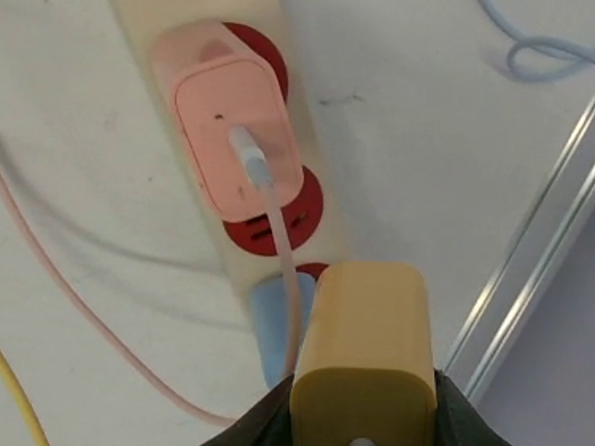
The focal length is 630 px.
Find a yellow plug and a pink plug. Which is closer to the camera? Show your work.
Yellow plug: at (366, 376), depth: about 11.5 cm
Pink plug: at (218, 85), depth: about 15.2 cm
Depths: 11.5 < 15.2
Closer: yellow plug
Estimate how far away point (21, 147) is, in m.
0.203
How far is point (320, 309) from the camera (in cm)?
13.6
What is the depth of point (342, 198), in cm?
26.8
